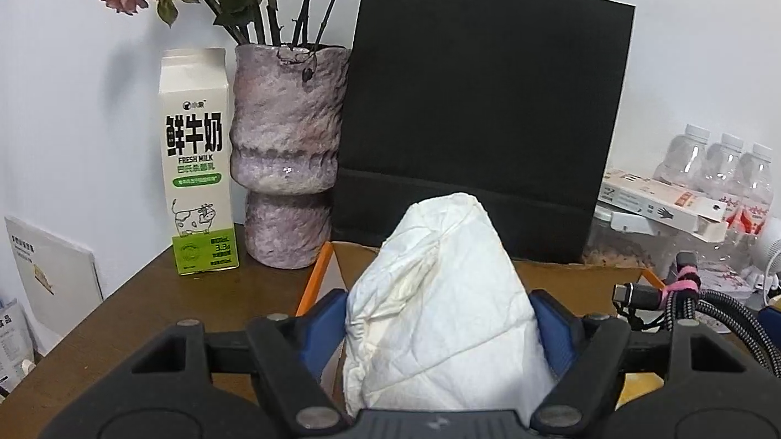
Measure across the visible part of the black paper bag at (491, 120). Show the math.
Physical size ≈ 24.9 cm
Endpoints: (345, 98), (610, 139)
Apparent size = sqrt((610 - 345)^2 + (139 - 98)^2) = 268 px
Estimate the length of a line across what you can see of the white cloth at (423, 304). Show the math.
Physical size ≈ 6.2 cm
Endpoints: (347, 300), (532, 310)
Apparent size = sqrt((532 - 347)^2 + (310 - 300)^2) = 185 px
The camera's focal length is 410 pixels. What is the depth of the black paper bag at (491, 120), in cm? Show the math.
Distance from the camera = focal length * physical size / apparent size = 410 * 24.9 / 268 = 38.1 cm
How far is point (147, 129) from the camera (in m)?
0.505
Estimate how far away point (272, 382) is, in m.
0.069
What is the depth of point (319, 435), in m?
0.055
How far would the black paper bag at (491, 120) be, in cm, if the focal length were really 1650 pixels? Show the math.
Distance from the camera = focal length * physical size / apparent size = 1650 * 24.9 / 268 = 153.3 cm
